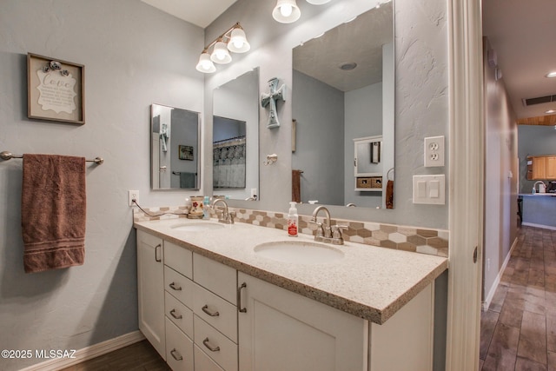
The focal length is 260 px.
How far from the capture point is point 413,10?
1065mm

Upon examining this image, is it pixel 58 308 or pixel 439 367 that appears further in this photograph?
pixel 58 308

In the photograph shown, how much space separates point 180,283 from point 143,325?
80cm

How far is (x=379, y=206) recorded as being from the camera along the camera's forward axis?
1.16 m

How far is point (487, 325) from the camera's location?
1967 millimetres

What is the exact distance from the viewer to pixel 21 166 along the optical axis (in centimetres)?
146

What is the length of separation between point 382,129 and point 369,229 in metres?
0.46

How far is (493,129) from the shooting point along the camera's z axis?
2.53 metres

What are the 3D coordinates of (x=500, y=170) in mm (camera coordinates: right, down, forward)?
(2592, -172, 2969)

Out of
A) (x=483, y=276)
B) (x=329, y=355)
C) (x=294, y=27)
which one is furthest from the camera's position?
(x=483, y=276)

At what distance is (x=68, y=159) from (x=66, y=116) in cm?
27

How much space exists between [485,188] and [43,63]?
10.5 ft

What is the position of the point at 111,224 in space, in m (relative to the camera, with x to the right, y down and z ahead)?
(-1.15, 0.27, 1.76)

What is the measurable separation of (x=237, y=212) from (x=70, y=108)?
124cm

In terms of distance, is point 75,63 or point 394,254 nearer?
point 394,254

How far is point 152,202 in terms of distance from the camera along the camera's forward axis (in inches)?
77.3

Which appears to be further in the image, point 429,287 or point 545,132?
point 545,132

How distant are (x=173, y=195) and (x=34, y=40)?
48.7 inches

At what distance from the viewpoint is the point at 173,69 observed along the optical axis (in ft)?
6.79

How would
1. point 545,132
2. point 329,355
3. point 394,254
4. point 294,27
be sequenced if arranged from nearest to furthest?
point 329,355
point 394,254
point 294,27
point 545,132

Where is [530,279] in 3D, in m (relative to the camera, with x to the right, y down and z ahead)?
(2.86, 1.06, 2.90)

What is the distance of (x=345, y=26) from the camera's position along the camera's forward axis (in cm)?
129

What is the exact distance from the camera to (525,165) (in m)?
8.05
